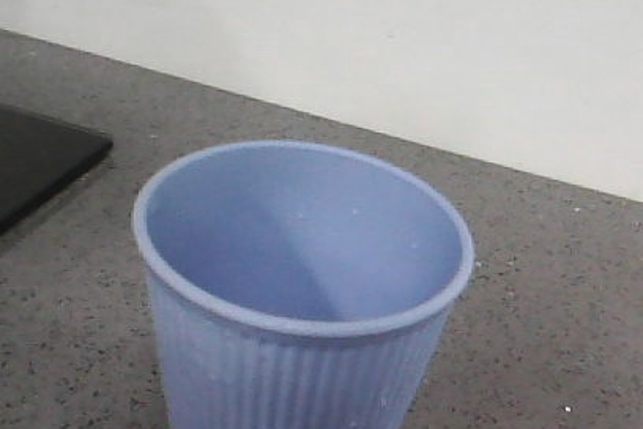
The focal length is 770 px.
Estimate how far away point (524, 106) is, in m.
0.45
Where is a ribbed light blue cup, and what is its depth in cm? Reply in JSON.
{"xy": [309, 267], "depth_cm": 23.8}
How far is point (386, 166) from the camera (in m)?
0.22
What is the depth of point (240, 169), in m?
0.21
